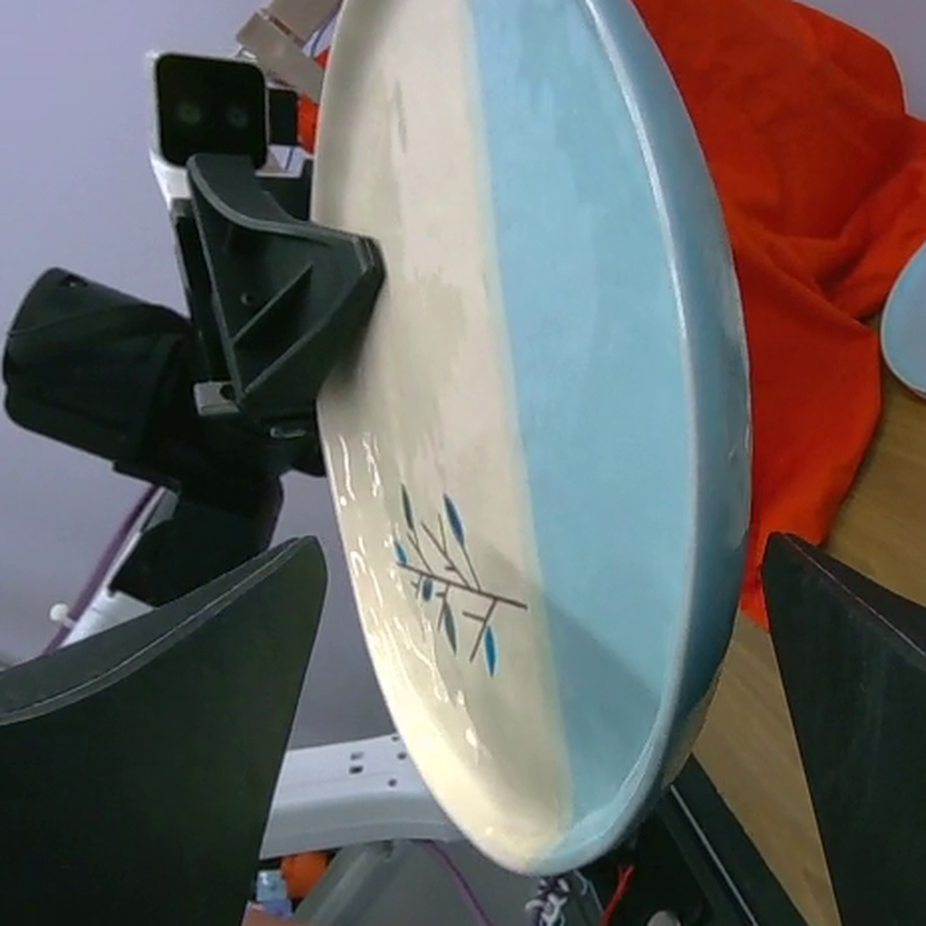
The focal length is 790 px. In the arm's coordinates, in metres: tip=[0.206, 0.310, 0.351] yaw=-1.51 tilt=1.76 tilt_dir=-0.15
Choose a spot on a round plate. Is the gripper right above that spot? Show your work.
Round plate: pixel (536, 439)
Going straight down, the gripper lands at: (539, 555)
Gap right in the picture ≈ 0.016 m
Gap up in the picture ≈ 0.006 m
Picture right, in the arm's axes = (cos(yaw), sin(yaw)) = (cos(-1.51), sin(-1.51)) = (0.061, -0.998)
Picture up, in the arm's axes = (-sin(yaw), cos(yaw)) = (0.998, 0.061)
Move = gap right · picture right + gap up · picture up = 0.016 · (0.061, -0.998) + 0.006 · (0.998, 0.061) = (0.007, -0.016) m
Goal = tip + move = (0.206, 0.310) + (0.007, -0.016) = (0.213, 0.294) m
Length of the move = √(0.007² + (-0.016)²) = 0.017 m
Lined up (within 0.02 m)? 0.017 < 0.02, so yes
